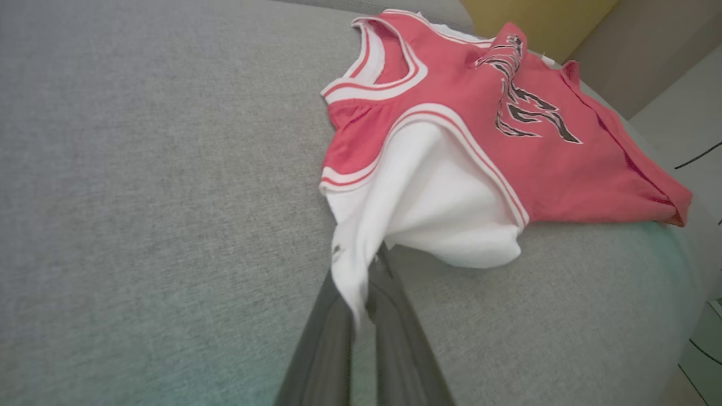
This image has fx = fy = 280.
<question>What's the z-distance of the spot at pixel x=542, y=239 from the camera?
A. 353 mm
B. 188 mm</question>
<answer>B. 188 mm</answer>
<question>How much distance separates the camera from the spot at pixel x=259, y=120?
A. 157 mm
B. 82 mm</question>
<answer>A. 157 mm</answer>
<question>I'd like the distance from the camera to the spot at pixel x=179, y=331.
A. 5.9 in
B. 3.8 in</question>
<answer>B. 3.8 in</answer>
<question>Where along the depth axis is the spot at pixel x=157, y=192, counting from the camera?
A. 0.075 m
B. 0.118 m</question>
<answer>B. 0.118 m</answer>
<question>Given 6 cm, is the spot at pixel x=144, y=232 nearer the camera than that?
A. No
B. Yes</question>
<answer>A. No</answer>
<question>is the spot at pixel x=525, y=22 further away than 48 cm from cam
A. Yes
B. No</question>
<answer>A. Yes</answer>
